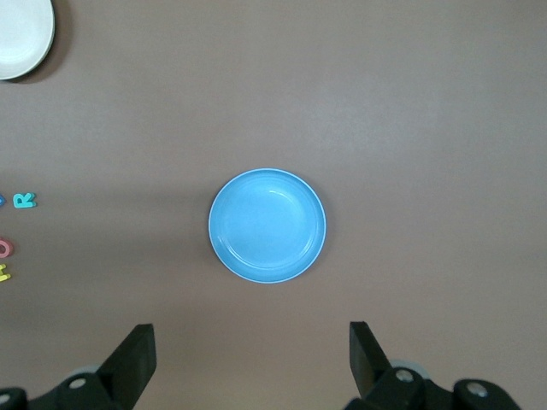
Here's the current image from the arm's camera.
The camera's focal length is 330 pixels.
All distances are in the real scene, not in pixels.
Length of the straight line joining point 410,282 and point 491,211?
18.3 cm.
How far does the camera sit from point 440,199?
56.1 cm.
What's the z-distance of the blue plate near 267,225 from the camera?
57.2 cm.
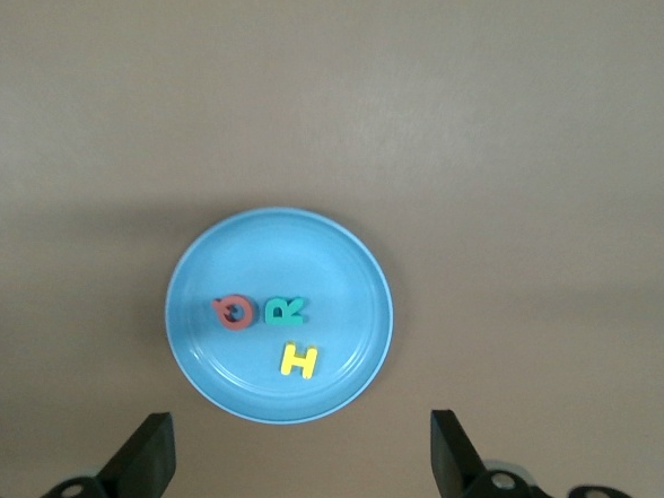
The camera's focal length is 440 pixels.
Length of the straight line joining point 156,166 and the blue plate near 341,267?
18.3 cm.
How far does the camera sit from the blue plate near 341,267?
38.7 cm.
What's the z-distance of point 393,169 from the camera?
38.2 cm.
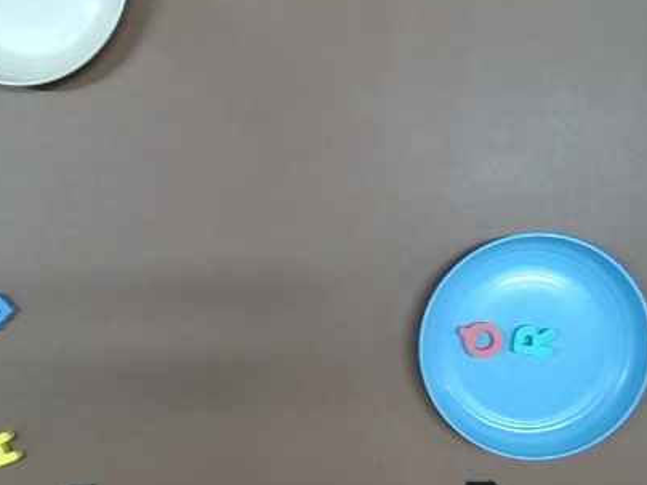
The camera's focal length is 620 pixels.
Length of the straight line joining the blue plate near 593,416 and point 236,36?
46.0 cm.
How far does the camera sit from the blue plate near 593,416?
53.3 cm.
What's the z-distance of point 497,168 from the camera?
54.4 cm.
